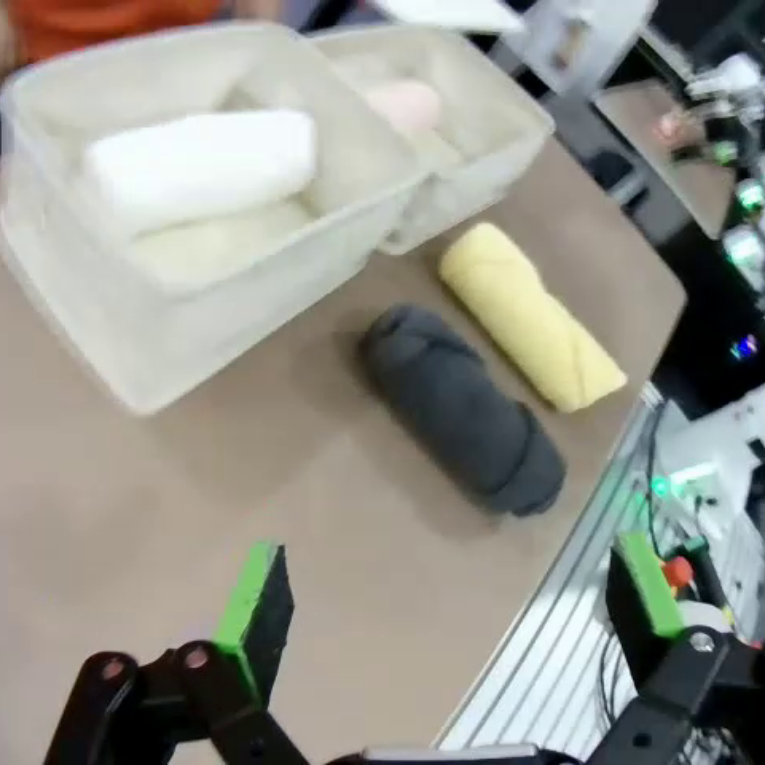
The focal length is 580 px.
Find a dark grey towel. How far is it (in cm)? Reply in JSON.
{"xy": [482, 434], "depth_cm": 45.0}
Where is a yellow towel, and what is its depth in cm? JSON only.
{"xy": [485, 270], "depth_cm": 56.0}
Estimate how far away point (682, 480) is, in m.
0.893
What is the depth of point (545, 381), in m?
0.579
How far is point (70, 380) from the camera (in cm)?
34.1
